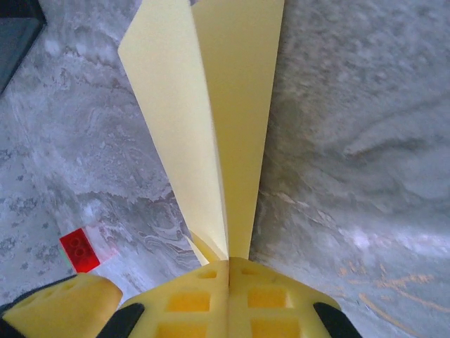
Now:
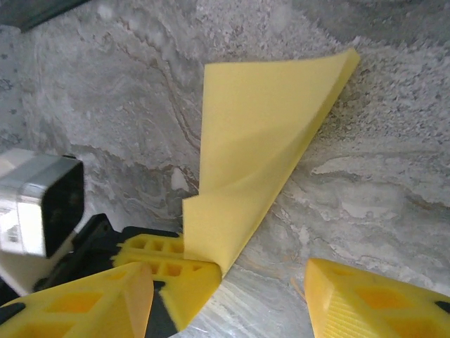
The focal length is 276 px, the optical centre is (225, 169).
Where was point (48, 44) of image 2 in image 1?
[21, 102]
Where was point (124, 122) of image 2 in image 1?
[112, 157]
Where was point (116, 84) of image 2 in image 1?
[90, 120]
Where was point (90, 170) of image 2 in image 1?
[101, 216]
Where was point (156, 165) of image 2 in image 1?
[158, 194]
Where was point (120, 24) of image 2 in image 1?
[70, 54]
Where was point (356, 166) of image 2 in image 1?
[410, 127]
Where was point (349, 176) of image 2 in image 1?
[403, 144]
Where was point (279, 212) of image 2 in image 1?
[317, 216]
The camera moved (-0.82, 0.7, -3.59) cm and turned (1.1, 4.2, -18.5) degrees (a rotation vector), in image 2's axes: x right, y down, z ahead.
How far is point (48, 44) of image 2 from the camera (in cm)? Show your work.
Match in image 1: (21, 102)
Lens distortion: small
Without the rotation = (21, 102) rotated by (-1.1, -4.2, 18.5) degrees = (23, 36)
Parallax in x = 23 - 48 = -25 px
Pixels from centre = 23 - 225 = -202 px
Depth = (focal length * move right - pixels from centre * move ahead) / parallax = (276 * (-0.82) - (-202) * (-3.59)) / (-25) = (-226.32 - 725.18) / (-25) = -951.5 / (-25) = 38.1 cm
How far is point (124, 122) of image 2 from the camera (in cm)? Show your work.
Match in image 1: (112, 157)
Lens distortion: small
Without the rotation = (112, 157) rotated by (-1.1, -4.2, 18.5) degrees = (97, 122)
Parallax in x = 97 - 124 = -27 px
Pixels from centre = 97 - 225 = -128 px
Depth = (focal length * move right - pixels from centre * move ahead) / parallax = (276 * (-0.82) - (-128) * (-3.59)) / (-27) = (-226.32 - 459.52) / (-27) = -685.84 / (-27) = 25.4 cm
